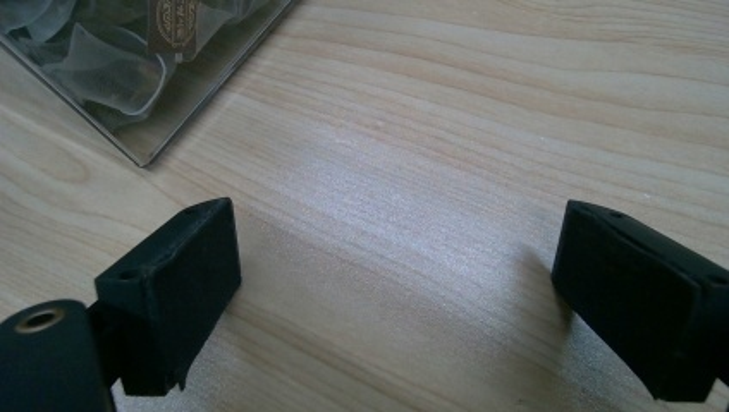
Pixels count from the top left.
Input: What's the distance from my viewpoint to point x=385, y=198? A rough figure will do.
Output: approx. 109 mm
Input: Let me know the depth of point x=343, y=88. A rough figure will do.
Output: approx. 127 mm
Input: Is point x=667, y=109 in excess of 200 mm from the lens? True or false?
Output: false
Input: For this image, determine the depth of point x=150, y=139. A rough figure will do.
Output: approx. 110 mm
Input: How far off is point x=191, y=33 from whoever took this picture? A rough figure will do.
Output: approx. 109 mm
